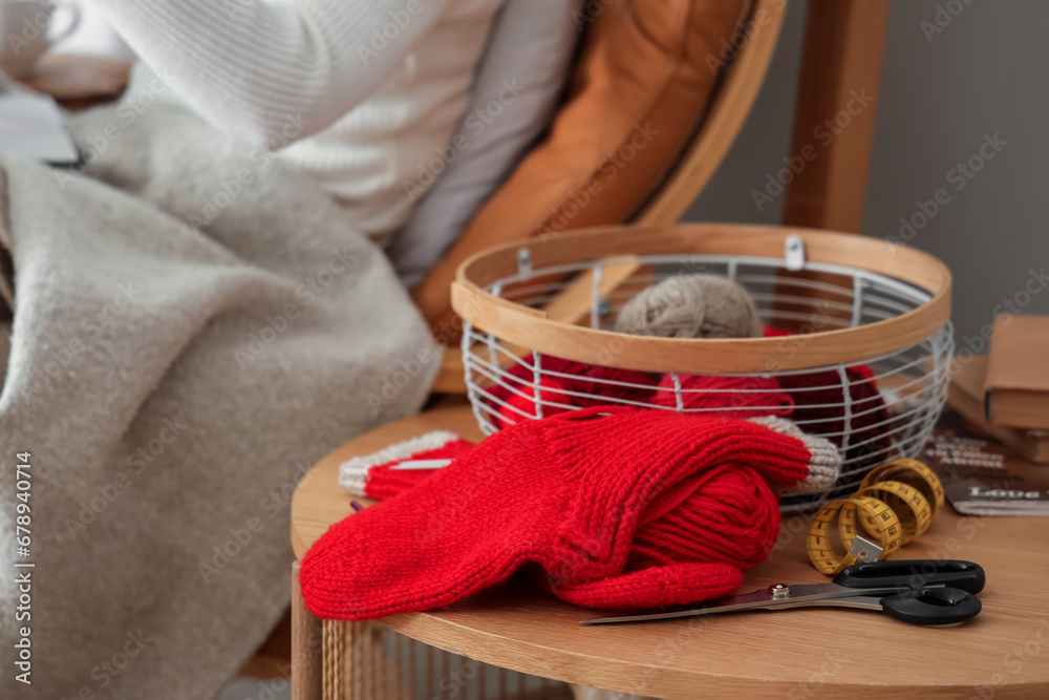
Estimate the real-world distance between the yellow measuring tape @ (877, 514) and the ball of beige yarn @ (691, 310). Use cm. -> 16.1
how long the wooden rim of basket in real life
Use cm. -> 26.2
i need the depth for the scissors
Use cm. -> 66.6
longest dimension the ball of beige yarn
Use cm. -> 7.8
